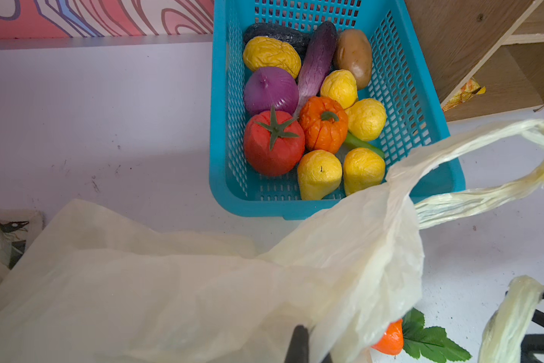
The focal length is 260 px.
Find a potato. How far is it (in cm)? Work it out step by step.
Pixel: (353, 53)
Opposite edges: (334, 59), (372, 59)
Span in pixels = 372 - 334 = 38 px
Physical span ≈ 5.9 cm
Depth = focal length · physical span / span in pixels = 260 · 5.9 / 38 = 40.4 cm
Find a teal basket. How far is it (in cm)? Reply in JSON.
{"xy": [297, 0], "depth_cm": 39.2}
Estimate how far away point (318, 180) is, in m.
0.306
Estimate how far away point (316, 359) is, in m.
0.074
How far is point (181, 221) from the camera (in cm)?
30.6
